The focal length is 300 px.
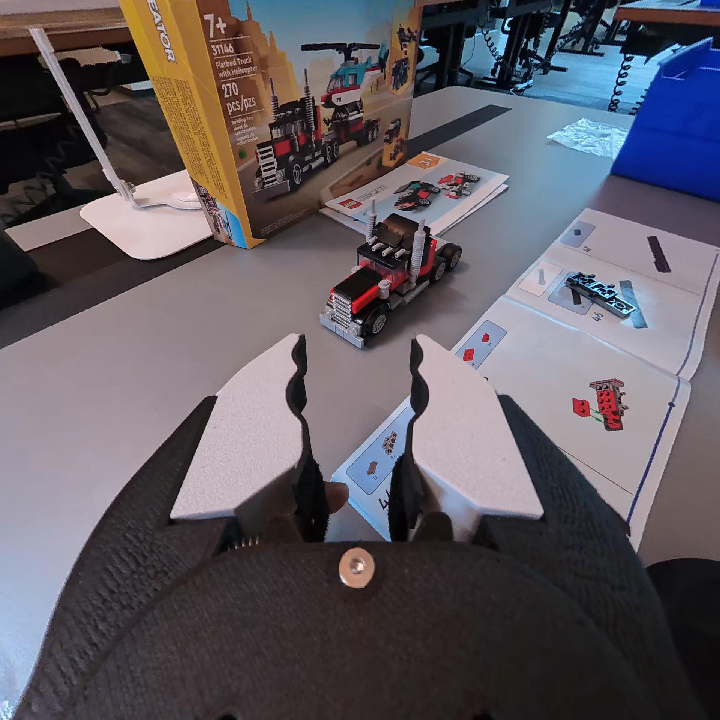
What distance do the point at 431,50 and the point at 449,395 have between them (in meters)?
4.829

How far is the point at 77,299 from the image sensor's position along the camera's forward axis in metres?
0.247

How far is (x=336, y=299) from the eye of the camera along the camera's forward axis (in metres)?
0.198

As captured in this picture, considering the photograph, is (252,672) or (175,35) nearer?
(252,672)

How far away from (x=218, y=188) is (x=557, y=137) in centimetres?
51.7

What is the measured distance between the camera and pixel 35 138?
1.092 meters

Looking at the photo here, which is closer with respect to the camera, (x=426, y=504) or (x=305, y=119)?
(x=426, y=504)

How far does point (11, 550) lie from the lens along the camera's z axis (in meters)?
0.140

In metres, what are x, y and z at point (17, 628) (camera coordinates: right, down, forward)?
(-0.140, 0.110, 0.123)

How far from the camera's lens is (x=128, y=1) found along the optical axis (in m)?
0.176

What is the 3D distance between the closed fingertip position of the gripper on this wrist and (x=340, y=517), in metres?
0.087

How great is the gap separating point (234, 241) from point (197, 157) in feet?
0.226

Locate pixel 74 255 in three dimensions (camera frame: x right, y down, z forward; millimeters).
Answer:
(-270, -99, 286)

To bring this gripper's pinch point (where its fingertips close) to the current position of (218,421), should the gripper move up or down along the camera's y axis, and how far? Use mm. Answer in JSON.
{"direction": "down", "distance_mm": 26}

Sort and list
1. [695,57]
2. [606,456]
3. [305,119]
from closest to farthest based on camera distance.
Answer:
[606,456] < [305,119] < [695,57]

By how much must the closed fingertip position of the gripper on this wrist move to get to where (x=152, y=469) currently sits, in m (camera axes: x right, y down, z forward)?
(-0.047, 0.035, -0.074)

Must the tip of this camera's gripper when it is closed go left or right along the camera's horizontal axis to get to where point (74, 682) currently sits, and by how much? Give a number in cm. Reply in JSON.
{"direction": "left", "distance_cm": 3.8}

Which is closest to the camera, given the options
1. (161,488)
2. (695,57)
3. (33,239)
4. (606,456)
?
(161,488)

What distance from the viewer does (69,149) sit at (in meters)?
1.119

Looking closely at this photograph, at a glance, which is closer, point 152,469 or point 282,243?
point 152,469

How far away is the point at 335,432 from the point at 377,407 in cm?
3.0

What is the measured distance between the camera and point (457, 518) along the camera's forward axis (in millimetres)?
65

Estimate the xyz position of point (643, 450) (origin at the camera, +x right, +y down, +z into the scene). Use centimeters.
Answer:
(15.5, 5.0, 16.5)

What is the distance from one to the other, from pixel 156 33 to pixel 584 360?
0.338 meters

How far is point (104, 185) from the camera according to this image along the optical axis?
197.6 centimetres

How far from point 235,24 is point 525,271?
0.890 feet

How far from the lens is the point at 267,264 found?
27.5cm
